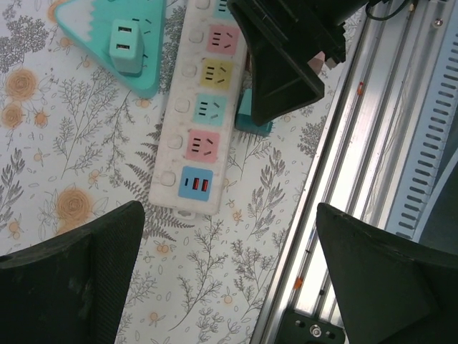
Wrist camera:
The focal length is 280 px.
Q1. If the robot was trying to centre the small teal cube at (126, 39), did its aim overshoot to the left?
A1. no

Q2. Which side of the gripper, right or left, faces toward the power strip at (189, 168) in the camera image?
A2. left

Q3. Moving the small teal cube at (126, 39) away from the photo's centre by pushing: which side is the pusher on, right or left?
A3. right

